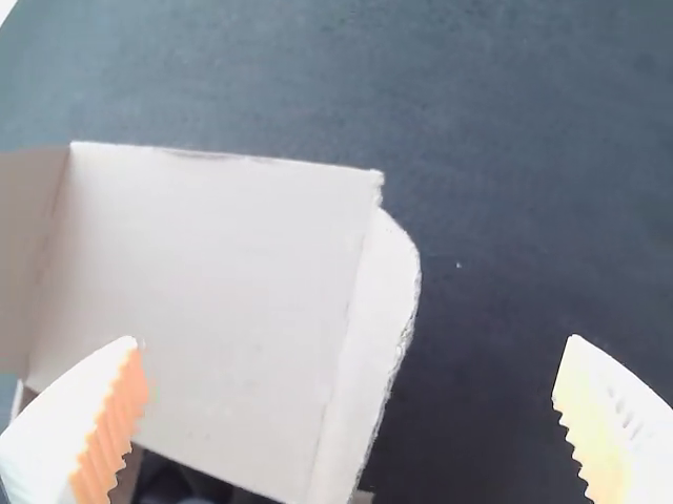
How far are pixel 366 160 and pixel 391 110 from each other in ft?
0.125

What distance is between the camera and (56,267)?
247 millimetres

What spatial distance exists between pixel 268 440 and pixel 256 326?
43 millimetres

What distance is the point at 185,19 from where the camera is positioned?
0.436 m

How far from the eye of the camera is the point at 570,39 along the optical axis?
337 mm

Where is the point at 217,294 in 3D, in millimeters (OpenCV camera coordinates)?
(-49, 11, 218)

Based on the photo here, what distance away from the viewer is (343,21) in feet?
1.274

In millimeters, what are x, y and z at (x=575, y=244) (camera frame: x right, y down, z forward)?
(125, -11, 292)

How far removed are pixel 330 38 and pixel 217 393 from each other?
275mm

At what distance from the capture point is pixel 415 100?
0.349 metres

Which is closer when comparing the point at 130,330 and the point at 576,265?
the point at 130,330

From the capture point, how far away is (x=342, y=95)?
1.195 ft

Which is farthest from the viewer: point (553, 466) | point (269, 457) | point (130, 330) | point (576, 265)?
point (576, 265)

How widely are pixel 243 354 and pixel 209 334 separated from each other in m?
0.016

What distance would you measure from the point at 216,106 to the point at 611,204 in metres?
0.271

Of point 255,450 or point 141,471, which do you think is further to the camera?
point 141,471

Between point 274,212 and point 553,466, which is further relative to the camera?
point 553,466

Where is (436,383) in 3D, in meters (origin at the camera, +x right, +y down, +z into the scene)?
(0.047, 0.061, 0.288)

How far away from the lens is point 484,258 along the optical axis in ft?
0.997

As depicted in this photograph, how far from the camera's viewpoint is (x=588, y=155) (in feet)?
1.007

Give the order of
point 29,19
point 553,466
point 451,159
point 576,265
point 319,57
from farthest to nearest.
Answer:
point 29,19 → point 319,57 → point 451,159 → point 576,265 → point 553,466

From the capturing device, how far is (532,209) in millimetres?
306

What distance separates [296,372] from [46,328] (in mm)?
134
